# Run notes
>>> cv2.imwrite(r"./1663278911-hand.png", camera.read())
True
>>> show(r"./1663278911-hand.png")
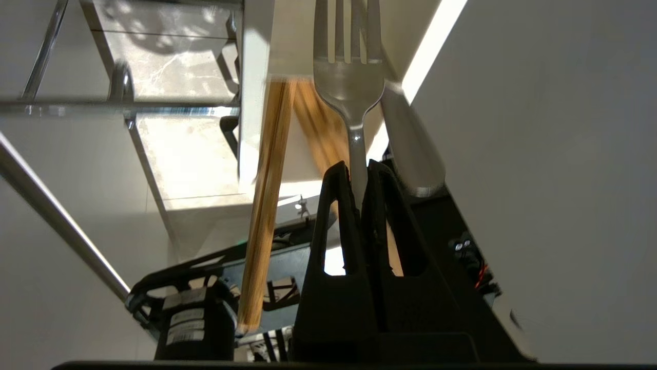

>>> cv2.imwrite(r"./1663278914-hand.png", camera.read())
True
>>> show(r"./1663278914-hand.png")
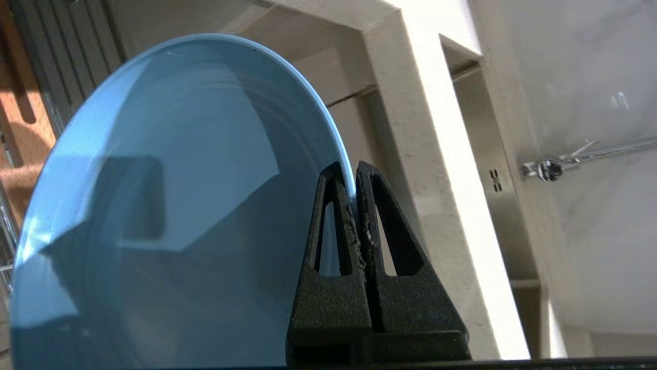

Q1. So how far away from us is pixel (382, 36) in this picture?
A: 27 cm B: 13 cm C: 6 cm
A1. A

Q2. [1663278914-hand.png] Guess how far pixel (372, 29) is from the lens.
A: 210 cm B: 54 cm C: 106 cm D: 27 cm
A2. D

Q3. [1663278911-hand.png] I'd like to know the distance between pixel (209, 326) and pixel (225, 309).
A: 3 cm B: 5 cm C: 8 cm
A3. A

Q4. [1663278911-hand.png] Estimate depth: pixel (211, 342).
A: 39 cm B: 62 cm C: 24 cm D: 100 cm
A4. A

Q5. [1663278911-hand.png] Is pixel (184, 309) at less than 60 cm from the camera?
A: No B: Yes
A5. B

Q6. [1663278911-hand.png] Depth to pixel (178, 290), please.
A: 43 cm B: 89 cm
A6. A

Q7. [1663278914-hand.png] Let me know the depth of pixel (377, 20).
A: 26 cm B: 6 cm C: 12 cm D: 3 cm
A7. A

